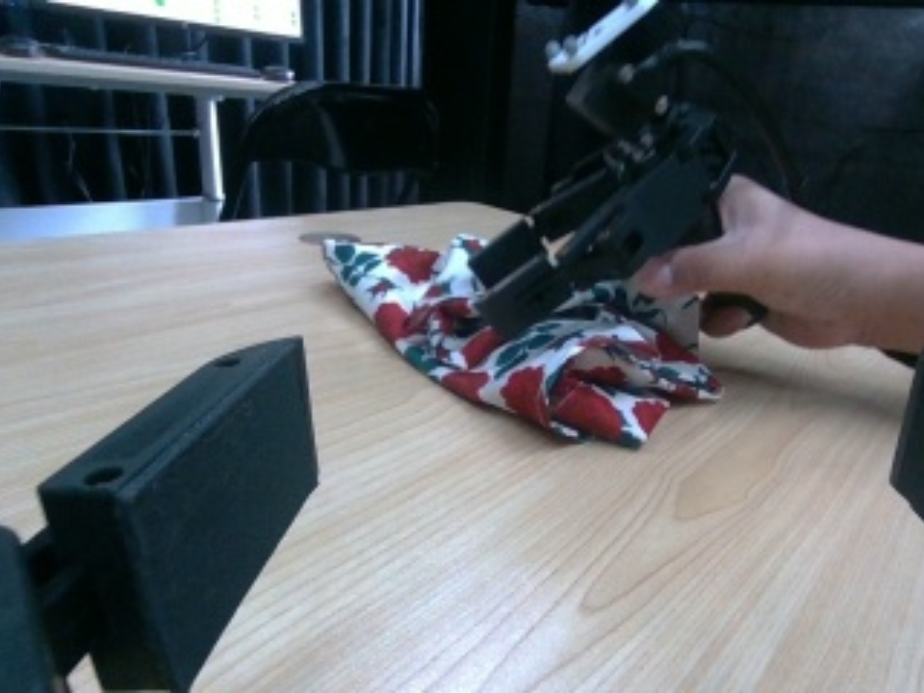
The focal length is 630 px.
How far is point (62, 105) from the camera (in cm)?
150.0
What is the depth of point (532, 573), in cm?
18.9
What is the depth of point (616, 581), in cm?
18.9
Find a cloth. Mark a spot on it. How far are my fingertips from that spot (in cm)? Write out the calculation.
Where the fingertips would meet: at (599, 388), depth ≈ 11.4 cm
Cloth: at (541, 353), depth ≈ 27.4 cm
Forward = object depth - fingertip depth = 27.4 - 11.4 = 16.0 cm
Right of the fingertips ≈ -1.2 cm
Down from the fingertips ≈ -0.5 cm
Straight-line distance = √(forward² + right² + down²) = √(16.0² + (-1.2)² + (-0.5)²) = 16.1 cm
